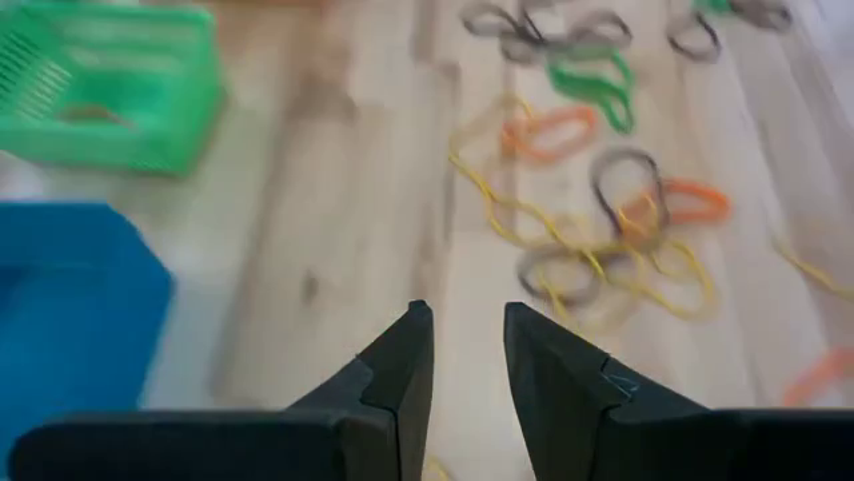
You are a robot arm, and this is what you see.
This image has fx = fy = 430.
Pushed sideways the long way to the frame's border, which border does the blue basket at [84, 278] hit, left or right?
right

Which image half, left or right, should the arm drop a lid in so it is on the other side from the part of the blue basket at [84, 278]?
right

Should the operator aim the camera further left or right to frame the green basket at [111, 68] in the middle?
left

